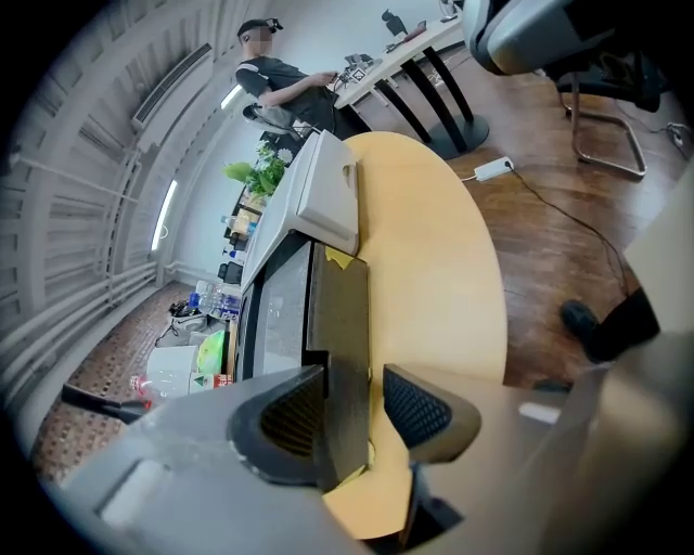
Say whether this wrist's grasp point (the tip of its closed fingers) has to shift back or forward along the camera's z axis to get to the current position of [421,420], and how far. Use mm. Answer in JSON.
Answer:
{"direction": "back", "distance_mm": 52}

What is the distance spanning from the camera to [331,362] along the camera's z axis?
0.10m

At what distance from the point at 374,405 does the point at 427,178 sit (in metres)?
0.20

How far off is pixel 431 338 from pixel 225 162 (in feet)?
15.09

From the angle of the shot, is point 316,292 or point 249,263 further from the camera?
point 249,263

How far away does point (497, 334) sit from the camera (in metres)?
0.07

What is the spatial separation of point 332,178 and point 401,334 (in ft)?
0.55

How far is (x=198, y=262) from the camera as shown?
2960 millimetres

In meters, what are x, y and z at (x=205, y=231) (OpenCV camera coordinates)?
(-3.344, -1.143, 2.934)

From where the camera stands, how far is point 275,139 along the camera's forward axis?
1.47m

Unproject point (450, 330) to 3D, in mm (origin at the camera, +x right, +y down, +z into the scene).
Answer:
(61, 30, 90)

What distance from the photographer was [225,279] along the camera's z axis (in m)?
2.86

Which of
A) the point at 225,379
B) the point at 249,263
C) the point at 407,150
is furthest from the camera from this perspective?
the point at 225,379

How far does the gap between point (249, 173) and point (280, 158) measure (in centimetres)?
8.1

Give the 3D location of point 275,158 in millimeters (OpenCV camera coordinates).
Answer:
(-178, -289, 313)

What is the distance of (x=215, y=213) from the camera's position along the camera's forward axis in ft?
9.65

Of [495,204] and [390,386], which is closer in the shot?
[390,386]

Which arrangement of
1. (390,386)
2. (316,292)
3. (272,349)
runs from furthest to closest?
(272,349) > (316,292) > (390,386)

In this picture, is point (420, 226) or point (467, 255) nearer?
point (467, 255)

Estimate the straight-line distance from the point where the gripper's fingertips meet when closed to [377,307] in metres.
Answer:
0.04

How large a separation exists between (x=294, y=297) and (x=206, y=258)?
14.612ft

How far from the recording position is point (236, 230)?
60.4cm

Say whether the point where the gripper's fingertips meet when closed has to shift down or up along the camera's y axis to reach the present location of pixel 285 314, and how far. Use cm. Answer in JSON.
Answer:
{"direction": "up", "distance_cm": 2.6}

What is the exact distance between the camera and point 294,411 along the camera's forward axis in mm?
62

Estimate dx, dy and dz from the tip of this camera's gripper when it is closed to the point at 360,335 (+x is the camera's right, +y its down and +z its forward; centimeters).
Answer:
(-0.1, -1.0, 1.7)

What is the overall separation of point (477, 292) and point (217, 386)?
464 mm

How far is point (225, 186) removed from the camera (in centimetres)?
283.4
